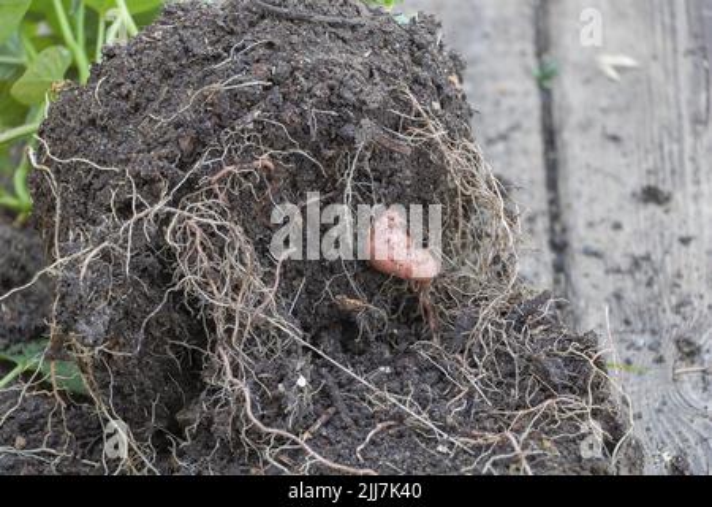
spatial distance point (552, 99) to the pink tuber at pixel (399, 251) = 380 mm
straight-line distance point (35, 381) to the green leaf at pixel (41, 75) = 175 mm
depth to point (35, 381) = 1003 mm
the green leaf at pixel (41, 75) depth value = 1053 mm
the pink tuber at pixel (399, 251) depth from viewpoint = 954 mm
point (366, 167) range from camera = 942 mm
